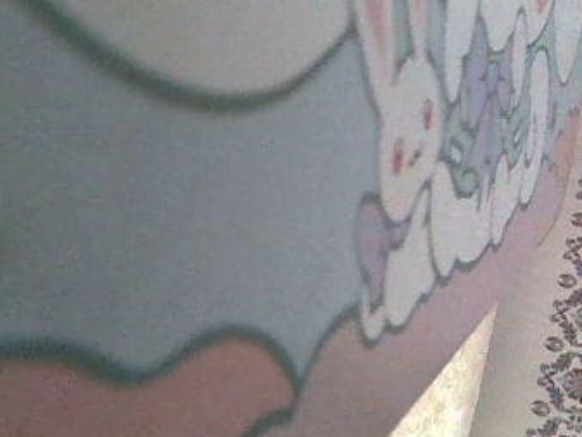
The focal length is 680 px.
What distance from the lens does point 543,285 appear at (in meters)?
0.679

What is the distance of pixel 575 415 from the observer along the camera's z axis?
0.641 metres

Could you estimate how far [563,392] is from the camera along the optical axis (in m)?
0.649

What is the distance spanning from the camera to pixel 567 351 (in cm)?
65.8

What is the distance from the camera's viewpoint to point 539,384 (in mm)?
657

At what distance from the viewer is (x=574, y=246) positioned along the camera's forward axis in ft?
2.230

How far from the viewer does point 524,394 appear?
659mm
